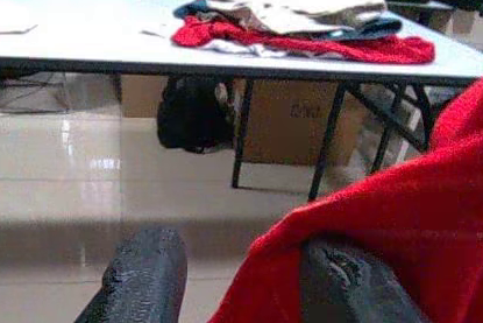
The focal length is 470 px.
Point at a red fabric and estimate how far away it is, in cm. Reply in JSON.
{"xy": [467, 219], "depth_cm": 7.4}
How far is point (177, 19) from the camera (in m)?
0.982
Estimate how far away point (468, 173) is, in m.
0.071
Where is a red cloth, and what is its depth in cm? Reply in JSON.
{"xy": [384, 50], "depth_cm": 89.6}
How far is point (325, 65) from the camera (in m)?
0.858
